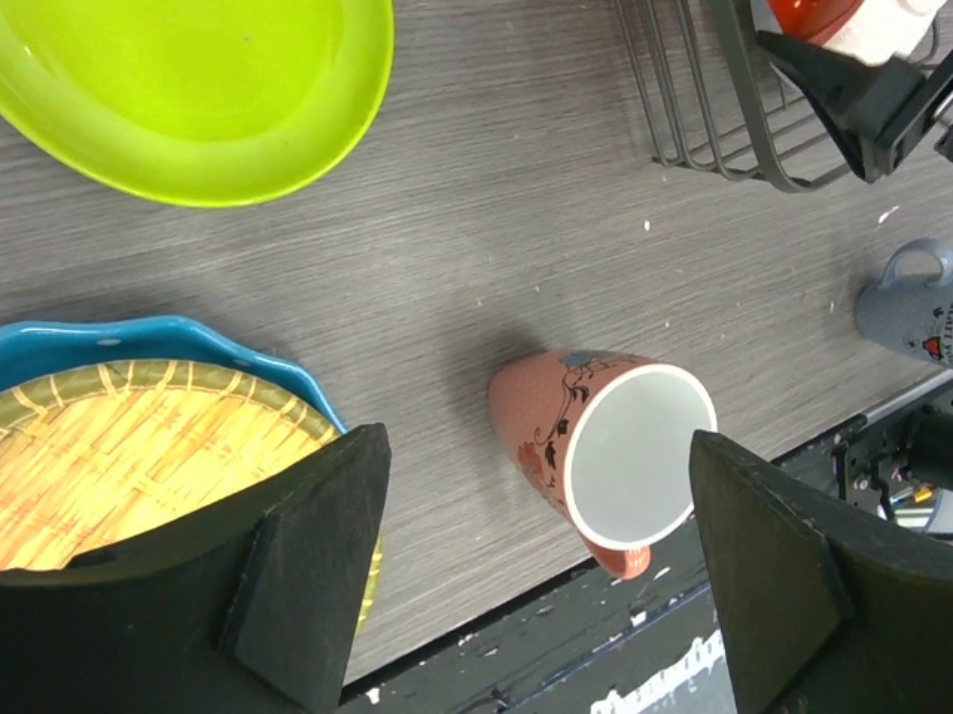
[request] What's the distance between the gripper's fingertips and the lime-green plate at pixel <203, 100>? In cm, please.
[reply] 20.5 cm.
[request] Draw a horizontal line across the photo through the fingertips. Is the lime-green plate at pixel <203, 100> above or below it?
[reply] Above.
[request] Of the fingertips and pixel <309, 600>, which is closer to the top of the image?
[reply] The fingertips.
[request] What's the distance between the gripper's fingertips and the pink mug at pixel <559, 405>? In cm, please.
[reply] 11.6 cm.
